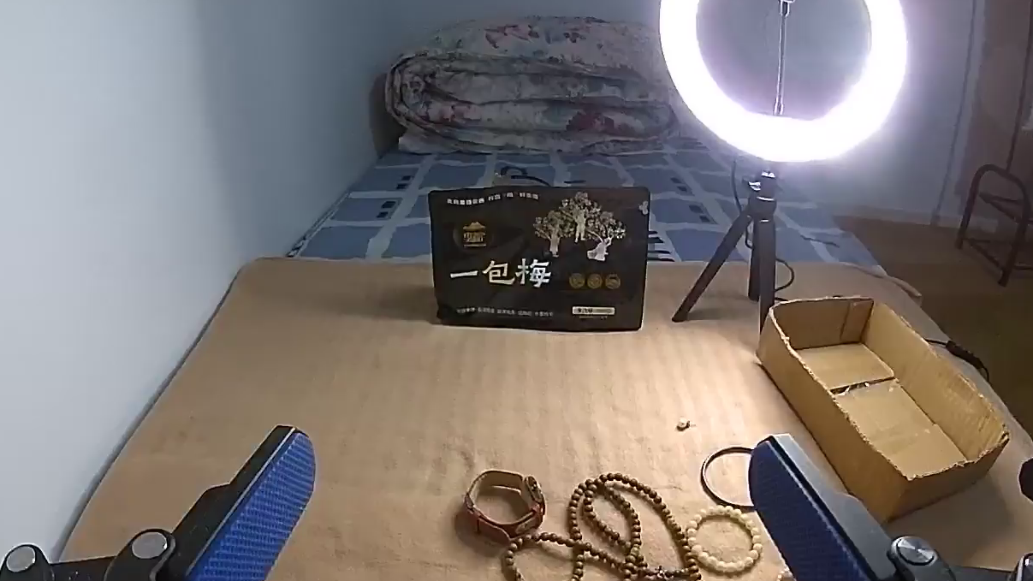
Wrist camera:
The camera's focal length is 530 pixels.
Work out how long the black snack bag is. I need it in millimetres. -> 235 millimeters.
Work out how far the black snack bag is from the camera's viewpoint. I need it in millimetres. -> 581 millimeters.
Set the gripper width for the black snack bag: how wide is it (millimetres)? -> 158 millimeters.
